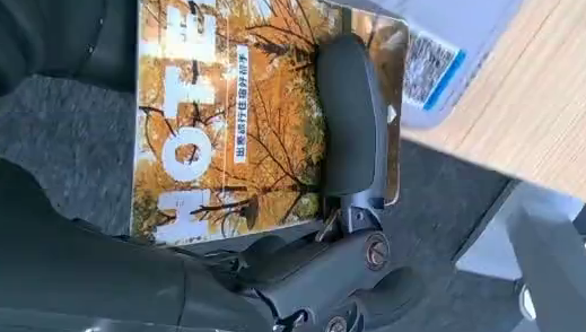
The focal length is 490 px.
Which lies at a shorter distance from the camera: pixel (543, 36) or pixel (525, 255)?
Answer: The nearer one is pixel (543, 36).
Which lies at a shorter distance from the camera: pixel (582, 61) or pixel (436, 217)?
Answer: The nearer one is pixel (582, 61).
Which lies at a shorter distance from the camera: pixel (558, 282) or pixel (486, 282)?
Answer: The nearer one is pixel (558, 282).
